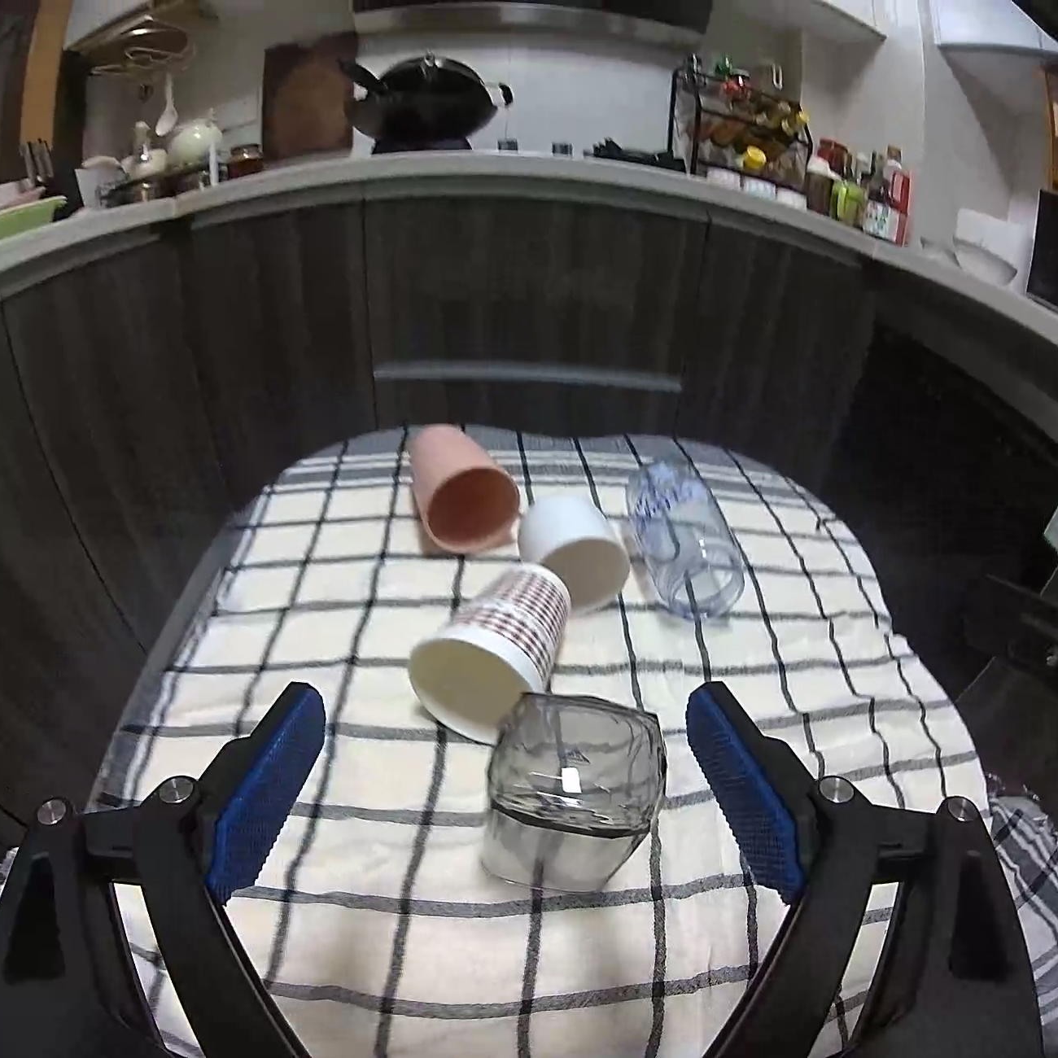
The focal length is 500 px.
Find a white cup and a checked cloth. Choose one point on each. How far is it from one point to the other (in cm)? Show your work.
White cup: pixel (562, 534), depth ≈ 30.7 cm
Checked cloth: pixel (373, 924), depth ≈ 17.6 cm
Offset in the image plane ≈ 20.4 cm
Depth offset = 30.7 - 17.6 = 13.1 cm
Total distance = √(offset in the image plane² + depth offset²) = √(20.4² + 13.1²) = 24.2 cm
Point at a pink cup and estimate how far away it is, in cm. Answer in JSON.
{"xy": [468, 501], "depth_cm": 39.0}
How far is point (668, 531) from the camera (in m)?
0.33
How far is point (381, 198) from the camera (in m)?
0.66
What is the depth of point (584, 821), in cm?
14.7
